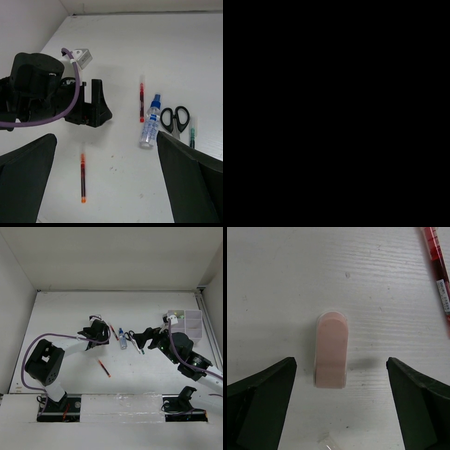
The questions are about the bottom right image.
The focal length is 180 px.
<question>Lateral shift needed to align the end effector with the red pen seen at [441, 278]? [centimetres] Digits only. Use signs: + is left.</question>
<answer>-8.7</answer>
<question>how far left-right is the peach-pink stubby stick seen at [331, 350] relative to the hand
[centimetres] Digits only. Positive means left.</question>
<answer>0.6</answer>
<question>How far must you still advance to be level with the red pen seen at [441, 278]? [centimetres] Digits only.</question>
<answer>5.9</answer>
